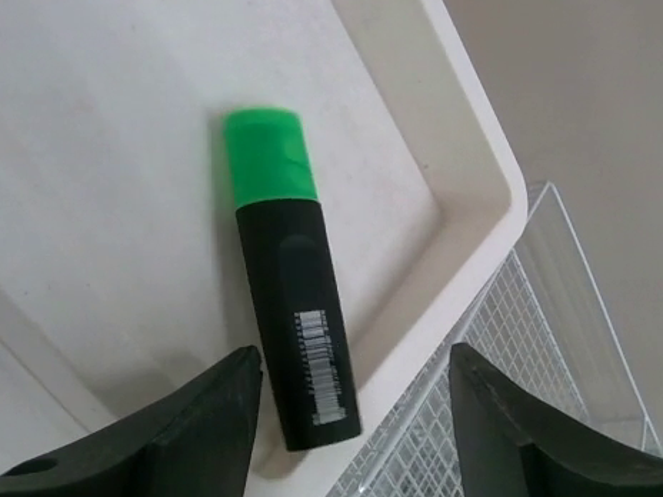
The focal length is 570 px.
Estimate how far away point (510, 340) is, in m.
0.48
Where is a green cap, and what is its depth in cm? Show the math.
Pixel: (265, 142)
Edges: (229, 161), (306, 150)
Span in the image = sqrt((306 - 229)^2 + (161 - 150)^2) = 78 px
Actual span: about 2.4 cm
Depth = focal length * actual span / span in the image = 570 * 2.4 / 78 = 17.5 cm
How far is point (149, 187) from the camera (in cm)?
15.8
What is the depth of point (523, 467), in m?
0.07
